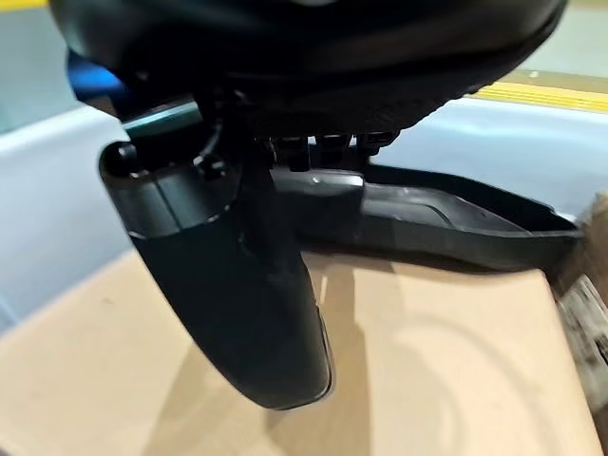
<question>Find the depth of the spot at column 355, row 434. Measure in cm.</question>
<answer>10</answer>
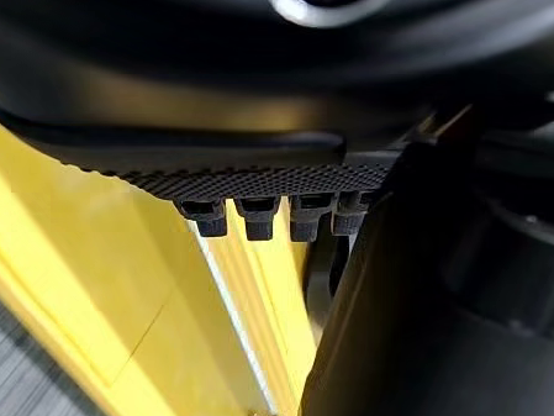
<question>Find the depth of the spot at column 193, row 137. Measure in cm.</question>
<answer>6</answer>
